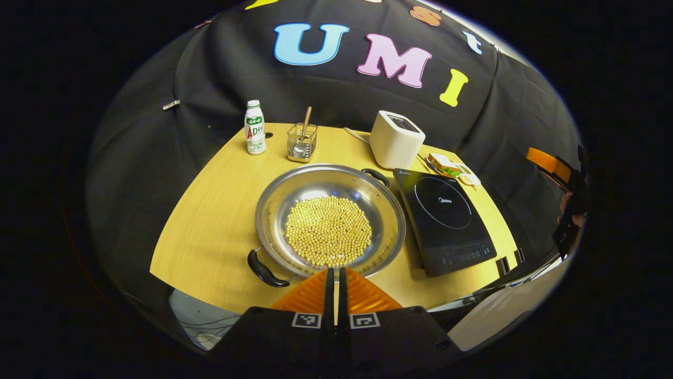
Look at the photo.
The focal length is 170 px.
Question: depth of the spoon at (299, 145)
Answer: 46.2 centimeters

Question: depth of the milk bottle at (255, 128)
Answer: 42.8 centimeters

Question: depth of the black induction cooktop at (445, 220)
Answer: 33.6 centimeters

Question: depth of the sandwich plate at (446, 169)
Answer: 54.7 centimeters

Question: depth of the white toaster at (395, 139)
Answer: 45.5 centimeters

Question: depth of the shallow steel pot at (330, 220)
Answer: 34.3 centimeters

